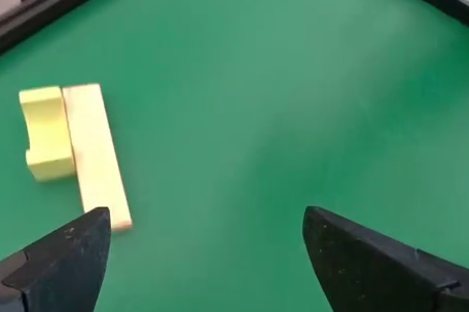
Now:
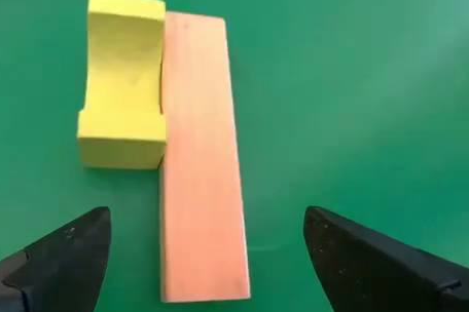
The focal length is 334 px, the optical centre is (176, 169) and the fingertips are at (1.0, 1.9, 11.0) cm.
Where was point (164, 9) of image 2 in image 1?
[59, 90]
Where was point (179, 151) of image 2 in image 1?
[83, 161]
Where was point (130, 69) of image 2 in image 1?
[49, 125]
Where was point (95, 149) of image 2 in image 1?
[39, 169]
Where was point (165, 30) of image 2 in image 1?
[64, 99]
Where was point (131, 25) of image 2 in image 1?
[44, 103]
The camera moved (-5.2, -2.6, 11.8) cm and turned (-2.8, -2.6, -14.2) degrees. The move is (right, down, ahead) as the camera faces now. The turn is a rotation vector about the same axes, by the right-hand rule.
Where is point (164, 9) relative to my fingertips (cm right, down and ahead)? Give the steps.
Match in image 1: (59, 90)
Lens distortion: small
With the camera's turn undone = (59, 90) rotated by (2.8, 2.6, 14.2) degrees = (99, 49)
Disparity in x = 99 - 164 = -65 px
Pixels from centre = 99 - 176 = -77 px
Depth = (focal length * move right - pixels from centre * move ahead) / disparity = (334 * (-5.2) - (-77) * 11.8) / (-65) = (-1736.8 - (-908.6)) / (-65) = -828.2 / (-65) = 12.7 cm
Right of the camera = (x - centre x) * depth / focal length = (164 - 176) * 12.7 / 334 = -0.5 cm
Down from the camera = (y - centre y) * depth / focal length = (9 - 169) * 12.7 / 334 = -6.1 cm
Offset = (right, down, depth) - fingertips = (-0.5, -6.1, 12.7) - (1.0, 1.9, 11.0) = (-1.5, -8.0, 1.7) cm
Would the fingertips close on that exact spot? no
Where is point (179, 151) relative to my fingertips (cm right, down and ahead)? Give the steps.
Match in image 1: (83, 161)
Lens distortion: small
With the camera's turn undone = (83, 161) rotated by (2.8, 2.6, 14.2) degrees = (105, 124)
Disparity in x = 105 - 179 = -74 px
Pixels from centre = 105 - 176 = -71 px
Depth = (focal length * move right - pixels from centre * move ahead) / disparity = (334 * (-5.2) - (-71) * 11.8) / (-74) = (-1736.8 - (-837.8)) / (-74) = -899 / (-74) = 12.1 cm
Right of the camera = (x - centre x) * depth / focal length = (179 - 176) * 12.1 / 334 = 0.1 cm
Down from the camera = (y - centre y) * depth / focal length = (151 - 169) * 12.1 / 334 = -0.7 cm
Offset = (right, down, depth) - fingertips = (0.1, -0.7, 12.1) - (1.0, 1.9, 11.0) = (-0.9, -2.6, 1.1) cm
Would the fingertips close on that exact spot? no
